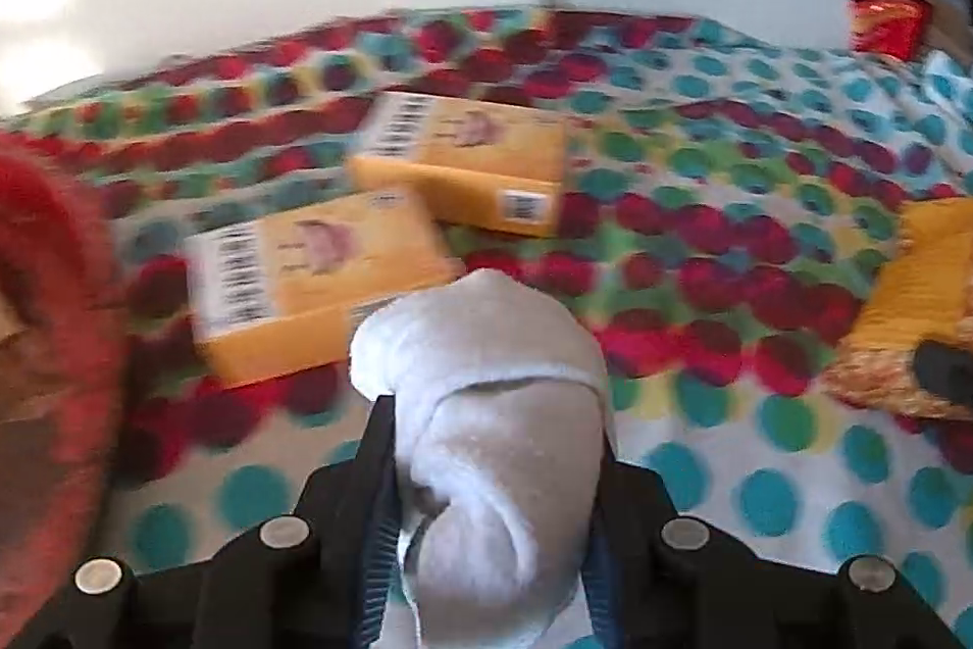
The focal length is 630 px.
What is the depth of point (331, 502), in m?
0.084
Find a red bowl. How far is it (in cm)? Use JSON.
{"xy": [48, 234], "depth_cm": 24.7}
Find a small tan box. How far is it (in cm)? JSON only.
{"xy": [484, 164], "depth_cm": 24.3}
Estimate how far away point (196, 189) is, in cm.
27.4
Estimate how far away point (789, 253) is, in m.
0.254
